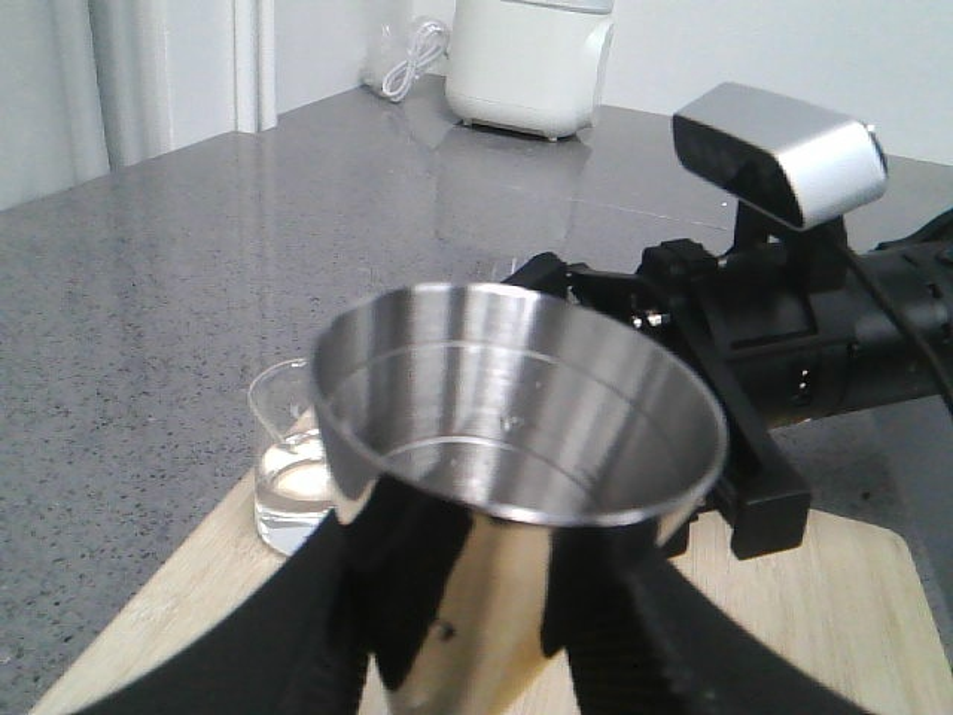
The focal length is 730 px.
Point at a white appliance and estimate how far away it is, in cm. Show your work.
Pixel: (527, 58)
Opposite edges: (451, 54), (603, 71)
Apparent span = √((603 − 451)² + (71 − 54)²) = 153 px
Physical span ≈ 20.1 cm
Depth = focal length × physical span / apparent span = 730 × 20.1 / 153 = 95.9 cm
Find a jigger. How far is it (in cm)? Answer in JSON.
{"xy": [517, 443], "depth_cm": 10.7}
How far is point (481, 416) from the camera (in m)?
0.11
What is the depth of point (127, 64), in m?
0.66
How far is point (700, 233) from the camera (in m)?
0.73
